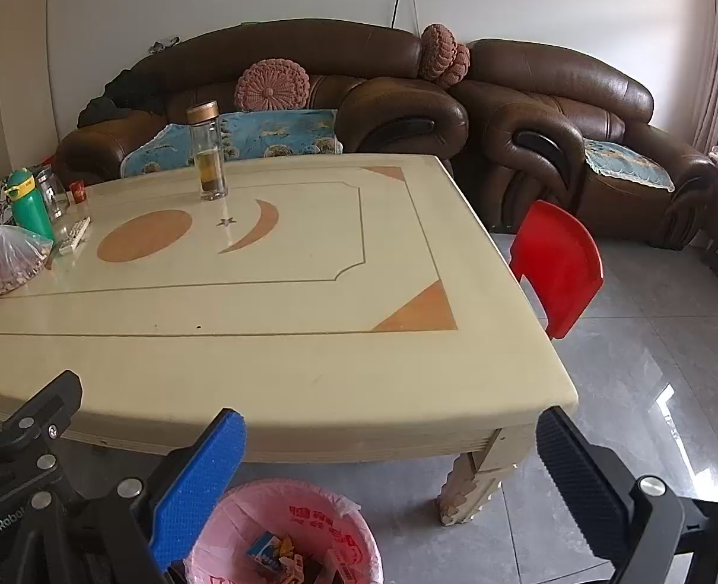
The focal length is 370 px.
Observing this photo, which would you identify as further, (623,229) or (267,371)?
(623,229)

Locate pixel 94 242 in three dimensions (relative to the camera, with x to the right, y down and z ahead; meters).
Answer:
(-0.547, -0.108, 0.601)

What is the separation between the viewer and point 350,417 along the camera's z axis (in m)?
0.321

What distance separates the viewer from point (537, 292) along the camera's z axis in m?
0.660

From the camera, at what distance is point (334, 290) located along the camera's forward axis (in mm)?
466

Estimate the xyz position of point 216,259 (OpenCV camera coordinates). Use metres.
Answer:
(-0.218, -0.050, 0.528)

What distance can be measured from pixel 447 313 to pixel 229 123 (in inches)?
54.09

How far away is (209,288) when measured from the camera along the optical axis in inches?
18.61

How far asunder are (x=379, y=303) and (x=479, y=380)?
0.513ft

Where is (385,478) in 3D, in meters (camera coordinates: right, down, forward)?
(0.052, 0.394, 0.701)

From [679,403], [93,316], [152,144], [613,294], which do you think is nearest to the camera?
[93,316]

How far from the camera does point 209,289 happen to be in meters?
0.470

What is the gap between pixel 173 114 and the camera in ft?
5.167

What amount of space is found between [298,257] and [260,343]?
6.75 inches

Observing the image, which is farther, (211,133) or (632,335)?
(632,335)

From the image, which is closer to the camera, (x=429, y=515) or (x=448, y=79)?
(x=429, y=515)

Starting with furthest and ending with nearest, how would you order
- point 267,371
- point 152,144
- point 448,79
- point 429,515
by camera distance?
1. point 448,79
2. point 152,144
3. point 429,515
4. point 267,371

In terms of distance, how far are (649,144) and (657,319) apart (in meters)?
1.124

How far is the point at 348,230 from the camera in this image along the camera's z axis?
23.12 inches

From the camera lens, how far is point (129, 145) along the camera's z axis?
131.7 centimetres

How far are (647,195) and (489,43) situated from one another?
115.9 cm

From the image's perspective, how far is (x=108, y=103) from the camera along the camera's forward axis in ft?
4.101

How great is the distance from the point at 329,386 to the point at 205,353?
0.149 meters
